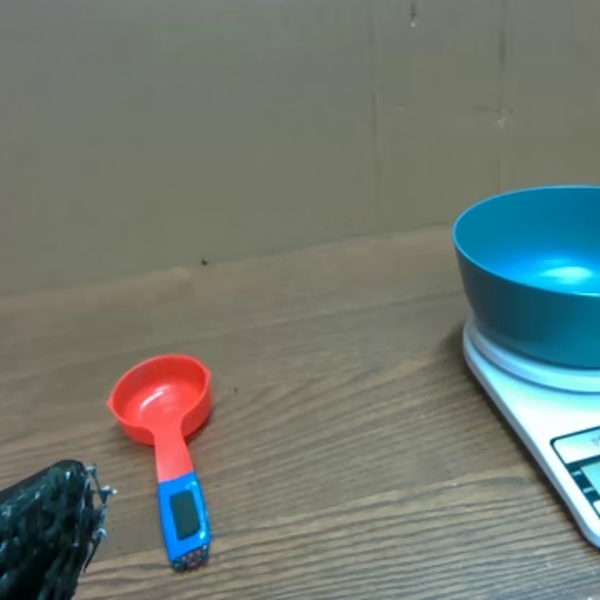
Q: After exchanging the two side halves of this picture, would the right half contain the blue handle?
1: yes 2: no
A: 1
Q: If the blue handle were pushed directly toward the centre of the photo, which way would it move in the image, left or right?
1: left 2: right
A: 2
Q: Which direction of camera yaw, right or left, would take the blue bowl at (595, 264) farther from the middle of the image?
1: left 2: right
A: 1
